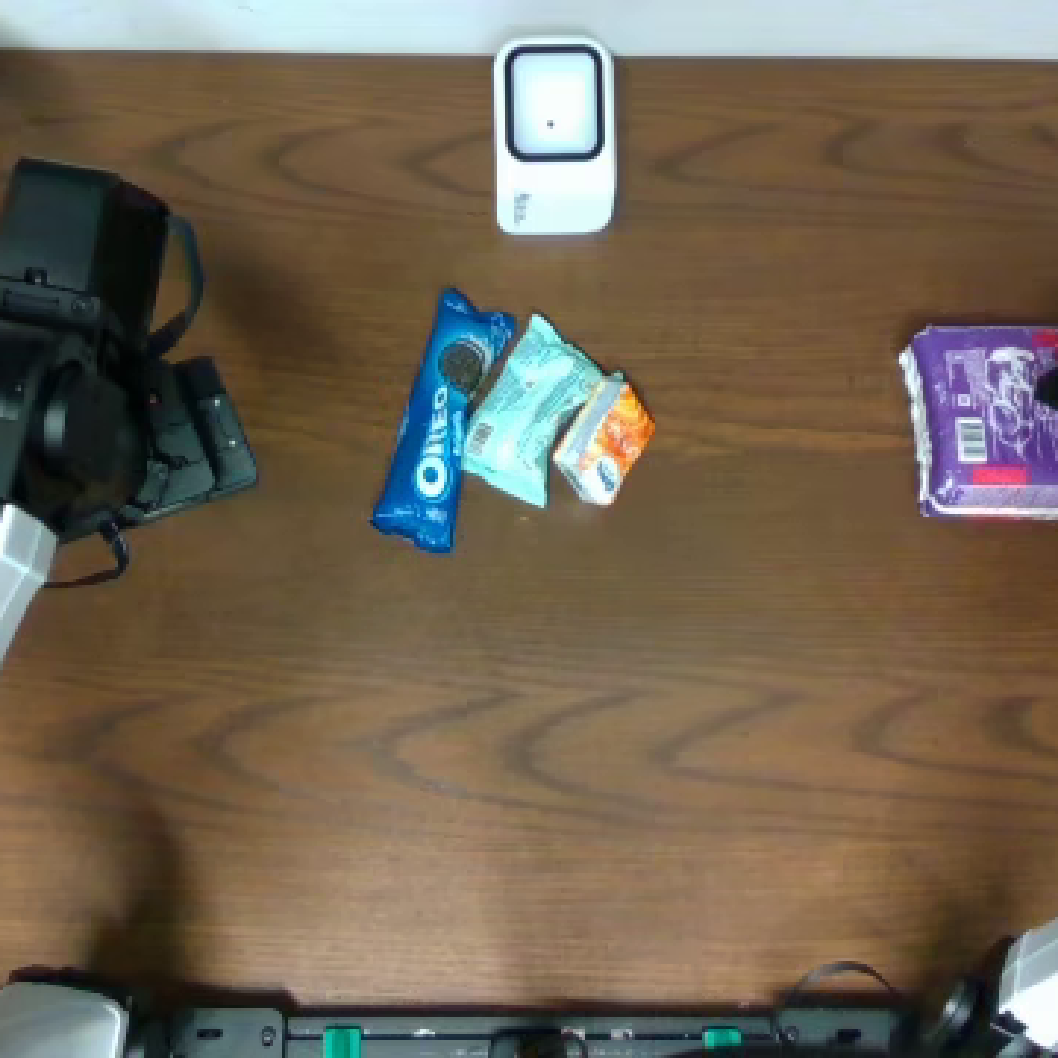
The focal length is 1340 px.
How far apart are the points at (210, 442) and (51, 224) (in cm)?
14.4
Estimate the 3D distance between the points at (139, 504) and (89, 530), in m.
0.035
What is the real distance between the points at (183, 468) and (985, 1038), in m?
0.490
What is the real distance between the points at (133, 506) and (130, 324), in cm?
10.0
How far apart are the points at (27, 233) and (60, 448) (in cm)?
9.8
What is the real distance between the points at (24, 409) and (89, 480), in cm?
4.9
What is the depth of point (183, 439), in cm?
60.2
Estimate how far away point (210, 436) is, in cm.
60.1
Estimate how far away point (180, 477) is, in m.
0.601
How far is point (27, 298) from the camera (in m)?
0.480
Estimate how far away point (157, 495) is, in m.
0.593
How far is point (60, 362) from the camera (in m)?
0.432
